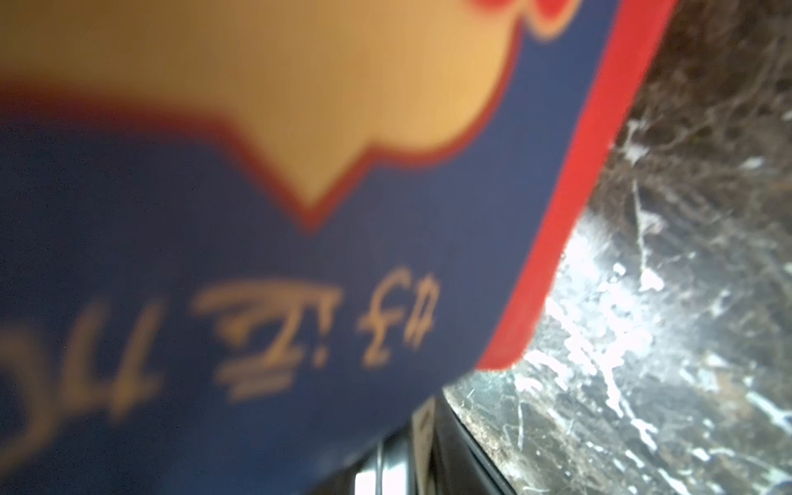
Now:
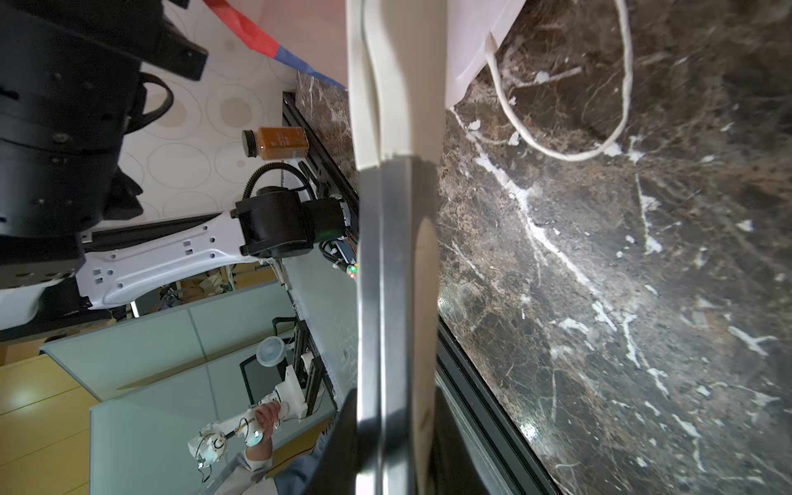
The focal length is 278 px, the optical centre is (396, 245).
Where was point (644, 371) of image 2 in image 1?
[626, 422]
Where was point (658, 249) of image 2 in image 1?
[659, 286]
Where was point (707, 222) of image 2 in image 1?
[737, 258]
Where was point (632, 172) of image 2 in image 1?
[628, 177]
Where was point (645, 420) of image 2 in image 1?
[625, 468]
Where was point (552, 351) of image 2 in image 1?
[517, 382]
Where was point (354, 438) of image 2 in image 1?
moved
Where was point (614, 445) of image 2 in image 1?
[587, 483]
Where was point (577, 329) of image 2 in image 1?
[547, 366]
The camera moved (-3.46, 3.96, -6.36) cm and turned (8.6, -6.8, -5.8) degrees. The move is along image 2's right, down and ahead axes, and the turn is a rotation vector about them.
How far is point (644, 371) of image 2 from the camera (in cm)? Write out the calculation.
Same point in image 1: (626, 422)
Lens distortion: small, but non-square pixels can throw off triangulation
Depth ~ 17.4 cm
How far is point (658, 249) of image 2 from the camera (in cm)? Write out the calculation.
Same point in image 1: (659, 286)
Lens distortion: small
Without the rotation = (659, 286) rotated by (-8.6, 6.8, 5.8) degrees = (736, 373)
Shift in y = 373 - 249 = 124 px
Pixels from centre = 373 - 245 = 128 px
Depth = (focal length * move down - pixels from centre * move ahead) / shift = (278 * 3.96 - 128 * (-6.36)) / 124 = (1100.88 - (-814.08)) / 124 = 1914.96 / 124 = 15.4 cm
